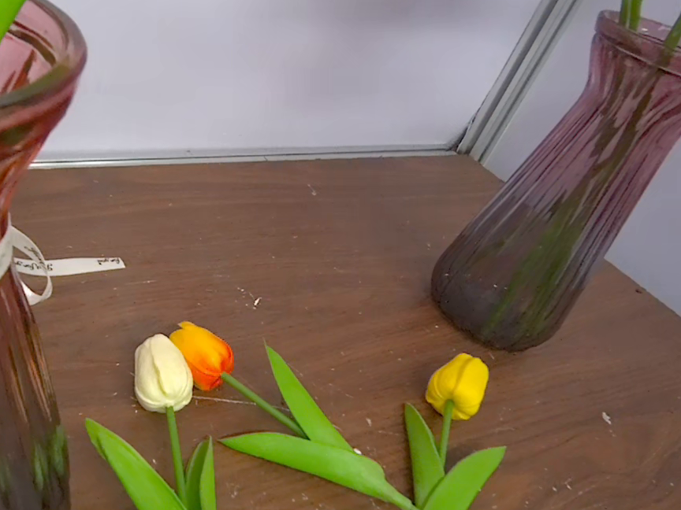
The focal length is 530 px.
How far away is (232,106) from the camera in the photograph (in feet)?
1.874

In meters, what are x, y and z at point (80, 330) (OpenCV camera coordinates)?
(-0.172, 0.047, 0.320)

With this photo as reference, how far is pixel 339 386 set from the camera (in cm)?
38.3

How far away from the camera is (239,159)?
0.584 metres

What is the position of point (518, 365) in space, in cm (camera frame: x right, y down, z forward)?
(13.4, 8.7, 48.7)

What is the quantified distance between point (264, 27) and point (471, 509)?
431 mm

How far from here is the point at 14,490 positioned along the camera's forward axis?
0.158 meters

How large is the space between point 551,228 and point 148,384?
308mm

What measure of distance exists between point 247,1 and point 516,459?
421 mm

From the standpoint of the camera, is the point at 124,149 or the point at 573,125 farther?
the point at 124,149

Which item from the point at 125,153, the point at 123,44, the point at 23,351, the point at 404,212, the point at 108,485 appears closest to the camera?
the point at 23,351

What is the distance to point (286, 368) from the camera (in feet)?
1.148

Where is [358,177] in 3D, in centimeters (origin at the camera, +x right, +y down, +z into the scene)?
(1.2, -8.0, 64.5)

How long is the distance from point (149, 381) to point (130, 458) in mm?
57

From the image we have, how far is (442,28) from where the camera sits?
683mm

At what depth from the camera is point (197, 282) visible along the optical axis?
1.328 ft

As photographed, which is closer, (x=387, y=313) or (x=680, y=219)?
(x=387, y=313)

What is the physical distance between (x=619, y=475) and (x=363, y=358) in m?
0.187

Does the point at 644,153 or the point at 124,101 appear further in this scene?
the point at 124,101

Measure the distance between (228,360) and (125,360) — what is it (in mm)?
68

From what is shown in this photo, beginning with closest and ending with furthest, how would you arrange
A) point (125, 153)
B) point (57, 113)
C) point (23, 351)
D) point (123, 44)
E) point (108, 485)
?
point (57, 113) < point (23, 351) < point (108, 485) < point (123, 44) < point (125, 153)

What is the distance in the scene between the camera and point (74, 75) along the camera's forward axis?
0.102 meters

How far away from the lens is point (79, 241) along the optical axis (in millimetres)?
385
